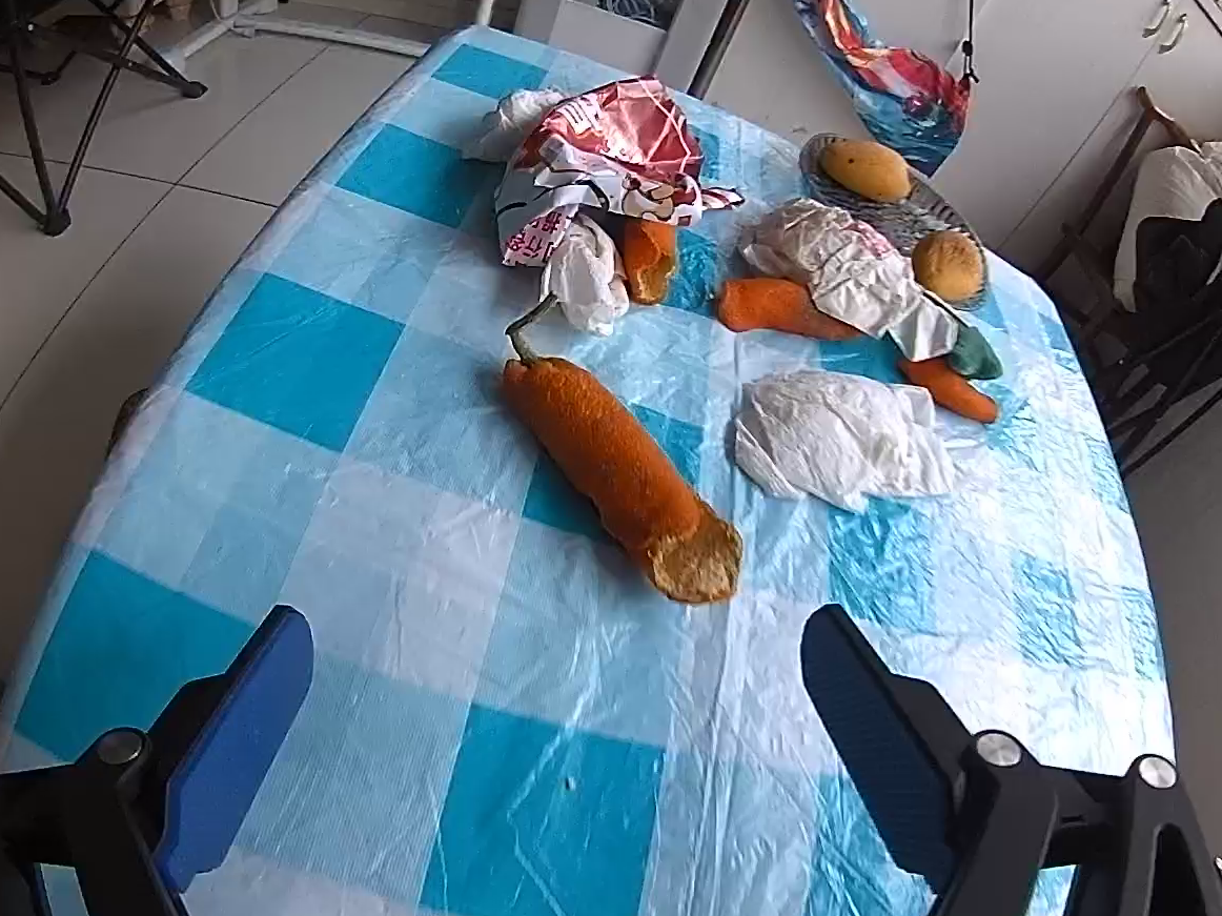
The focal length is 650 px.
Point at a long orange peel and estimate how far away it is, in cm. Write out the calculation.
Location: (622, 476)
Edges: (578, 494), (651, 436)
Span in pixels = √((651 − 578)² + (494 − 436)²) = 93 px
Actual span ≈ 2.7 cm
Depth = focal length × actual span / span in pixels = 650 × 2.7 / 93 = 18.9 cm
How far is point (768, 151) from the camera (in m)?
0.364
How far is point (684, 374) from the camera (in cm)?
23.8
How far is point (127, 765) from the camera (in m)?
0.062
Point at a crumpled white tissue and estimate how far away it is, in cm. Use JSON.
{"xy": [837, 434], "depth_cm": 22.3}
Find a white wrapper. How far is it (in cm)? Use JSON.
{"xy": [842, 261], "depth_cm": 26.2}
